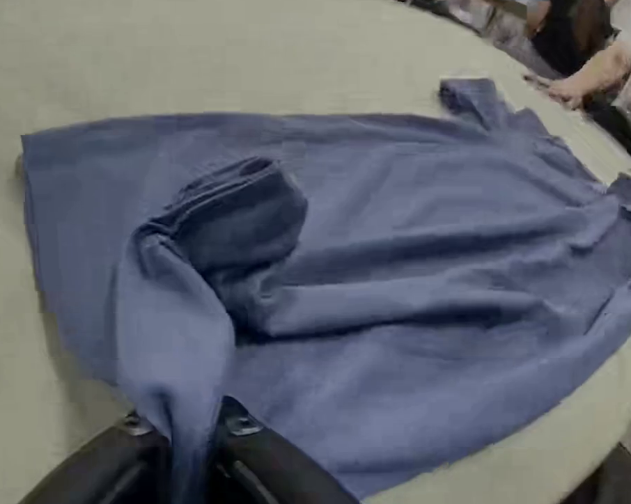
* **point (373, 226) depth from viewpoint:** 232 millimetres.
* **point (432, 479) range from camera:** 166 millimetres.
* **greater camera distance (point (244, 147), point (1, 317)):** Point (244, 147).
